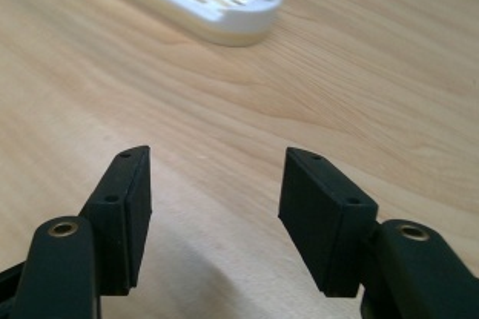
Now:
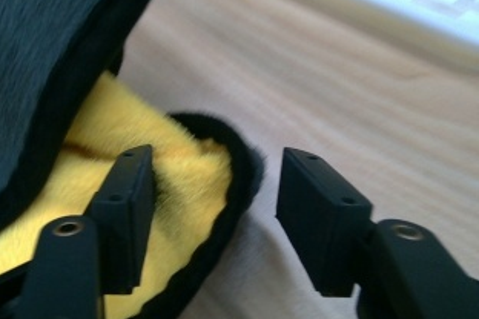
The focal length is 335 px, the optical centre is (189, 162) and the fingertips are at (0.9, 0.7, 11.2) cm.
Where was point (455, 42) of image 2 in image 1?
[199, 20]
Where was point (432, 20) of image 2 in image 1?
[186, 5]
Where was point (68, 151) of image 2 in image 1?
out of view
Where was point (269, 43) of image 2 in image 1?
[70, 15]
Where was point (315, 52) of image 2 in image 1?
[106, 23]
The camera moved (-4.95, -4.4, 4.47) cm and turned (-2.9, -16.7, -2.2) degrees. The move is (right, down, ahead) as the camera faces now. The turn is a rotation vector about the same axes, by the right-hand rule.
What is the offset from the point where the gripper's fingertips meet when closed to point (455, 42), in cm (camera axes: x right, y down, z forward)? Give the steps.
Match in image 1: (199, 20)
Lens distortion: small
Without the rotation = (199, 20) rotated by (2.9, 16.7, 2.2) degrees = (308, -7)
Parallax in x = 308 - 455 = -147 px
Pixels from centre = 308 - 189 = 119 px
Depth = (focal length * move right - pixels from centre * move ahead) / parallax = (335 * (-4.95) - 119 * 4.47) / (-147) = (-1658.25 - 531.93) / (-147) = -2190.18 / (-147) = 14.9 cm
Right of the camera = (x - centre x) * depth / focal length = (455 - 189) * 14.9 / 335 = 11.8 cm
Down from the camera = (y - centre y) * depth / focal length = (42 - 162) * 14.9 / 335 = -5.3 cm
From the fingertips = (right, down, depth) - fingertips = (11.8, -5.3, 14.9) - (0.9, 0.7, 11.2) = (10.9, -6.0, 3.7) cm
Between the fingers? no
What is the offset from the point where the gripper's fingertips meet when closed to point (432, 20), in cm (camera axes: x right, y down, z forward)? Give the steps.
Match in image 1: (186, 5)
Lens distortion: small
Without the rotation = (186, 5) rotated by (2.9, 16.7, 2.2) degrees = (294, -22)
Parallax in x = 294 - 432 = -138 px
Pixels from centre = 294 - 189 = 105 px
Depth = (focal length * move right - pixels from centre * move ahead) / parallax = (335 * (-4.95) - 105 * 4.47) / (-138) = (-1658.25 - 469.35) / (-138) = -2127.6 / (-138) = 15.4 cm
Right of the camera = (x - centre x) * depth / focal length = (432 - 189) * 15.4 / 335 = 11.2 cm
Down from the camera = (y - centre y) * depth / focal length = (20 - 162) * 15.4 / 335 = -6.5 cm
From the fingertips = (right, down, depth) - fingertips = (11.2, -6.5, 15.4) - (0.9, 0.7, 11.2) = (10.3, -7.2, 4.2) cm
Between the fingers? no
